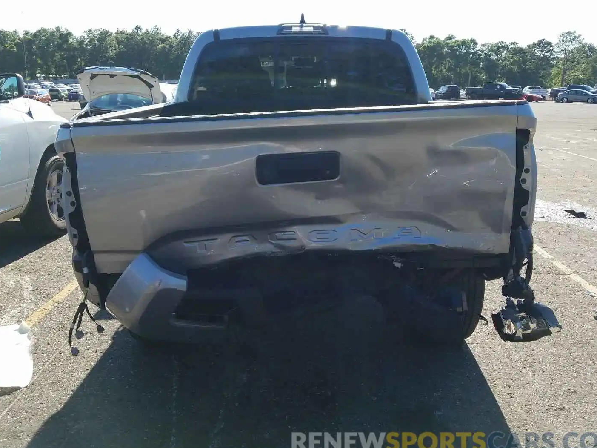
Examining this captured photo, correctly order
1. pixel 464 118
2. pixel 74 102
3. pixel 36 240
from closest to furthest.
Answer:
pixel 464 118
pixel 36 240
pixel 74 102

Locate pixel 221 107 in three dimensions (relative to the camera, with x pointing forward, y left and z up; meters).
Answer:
(4.25, 0.63, 0.95)

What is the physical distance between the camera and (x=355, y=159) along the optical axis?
2465 millimetres

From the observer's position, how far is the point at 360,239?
8.32 feet

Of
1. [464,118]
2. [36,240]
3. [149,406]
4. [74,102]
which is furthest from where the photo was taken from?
[74,102]

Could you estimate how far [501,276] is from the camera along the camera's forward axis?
9.32ft

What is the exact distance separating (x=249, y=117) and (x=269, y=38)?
2118 millimetres

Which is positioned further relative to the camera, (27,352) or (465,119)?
(27,352)

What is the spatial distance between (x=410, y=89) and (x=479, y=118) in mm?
1934

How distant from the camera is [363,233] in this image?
2539 millimetres

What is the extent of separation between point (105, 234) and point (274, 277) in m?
0.85

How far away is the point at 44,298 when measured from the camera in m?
4.43

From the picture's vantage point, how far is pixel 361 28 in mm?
4245

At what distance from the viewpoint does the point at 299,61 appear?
174 inches

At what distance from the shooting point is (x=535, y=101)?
2177 inches

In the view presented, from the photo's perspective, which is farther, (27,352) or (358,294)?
(27,352)

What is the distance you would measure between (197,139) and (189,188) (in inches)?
9.1

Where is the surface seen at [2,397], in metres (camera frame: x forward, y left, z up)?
(3.08, 1.73, -1.02)

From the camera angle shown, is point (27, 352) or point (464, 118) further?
point (27, 352)

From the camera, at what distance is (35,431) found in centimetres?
276

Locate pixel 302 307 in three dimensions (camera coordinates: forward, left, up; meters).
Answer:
(2.63, -0.02, -0.42)

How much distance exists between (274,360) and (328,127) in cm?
177

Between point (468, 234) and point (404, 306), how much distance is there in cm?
51
